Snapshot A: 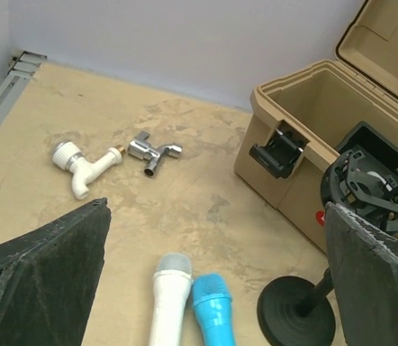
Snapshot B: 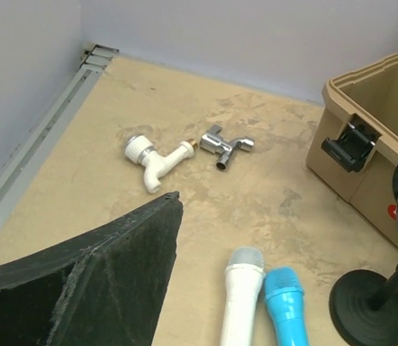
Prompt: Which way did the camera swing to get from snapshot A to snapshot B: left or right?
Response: left

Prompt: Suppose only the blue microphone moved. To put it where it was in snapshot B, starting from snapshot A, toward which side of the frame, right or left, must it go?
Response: right

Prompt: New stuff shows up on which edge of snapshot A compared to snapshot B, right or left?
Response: right

